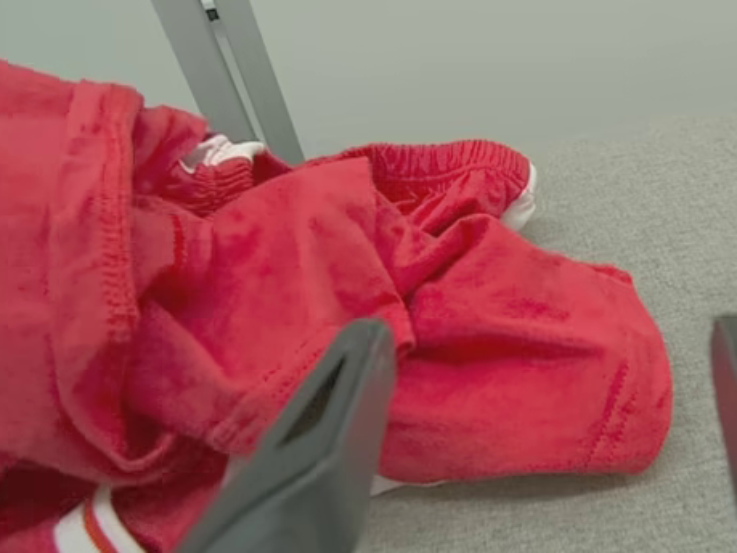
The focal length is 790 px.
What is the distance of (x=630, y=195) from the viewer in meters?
0.361

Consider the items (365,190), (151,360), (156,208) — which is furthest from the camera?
(365,190)

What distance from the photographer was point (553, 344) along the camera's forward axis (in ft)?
0.746

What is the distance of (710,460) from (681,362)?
0.044 meters

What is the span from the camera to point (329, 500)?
8.6 cm

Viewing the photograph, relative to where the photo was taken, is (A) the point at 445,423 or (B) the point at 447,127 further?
(B) the point at 447,127

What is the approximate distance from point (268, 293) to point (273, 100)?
544mm

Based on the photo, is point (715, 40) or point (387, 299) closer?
point (387, 299)

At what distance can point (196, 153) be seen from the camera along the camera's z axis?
301 mm

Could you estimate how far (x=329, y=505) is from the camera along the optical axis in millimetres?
86

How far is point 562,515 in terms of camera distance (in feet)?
0.725

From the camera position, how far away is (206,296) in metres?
0.248

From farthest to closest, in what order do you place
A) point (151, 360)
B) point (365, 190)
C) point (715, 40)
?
point (715, 40), point (365, 190), point (151, 360)

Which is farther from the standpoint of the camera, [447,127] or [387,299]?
[447,127]

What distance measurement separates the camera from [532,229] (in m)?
0.358

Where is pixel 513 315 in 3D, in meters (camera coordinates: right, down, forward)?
(0.044, 0.012, 0.237)

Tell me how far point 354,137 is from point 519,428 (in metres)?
0.577

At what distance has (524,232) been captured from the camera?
0.357 metres

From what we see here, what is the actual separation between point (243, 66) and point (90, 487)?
574 mm

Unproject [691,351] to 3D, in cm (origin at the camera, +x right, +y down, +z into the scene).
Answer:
(11.0, 2.6, 25.8)

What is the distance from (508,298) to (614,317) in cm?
3.5

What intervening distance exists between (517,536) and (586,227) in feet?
0.547

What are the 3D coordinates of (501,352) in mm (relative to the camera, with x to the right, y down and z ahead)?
(40, 23, 235)
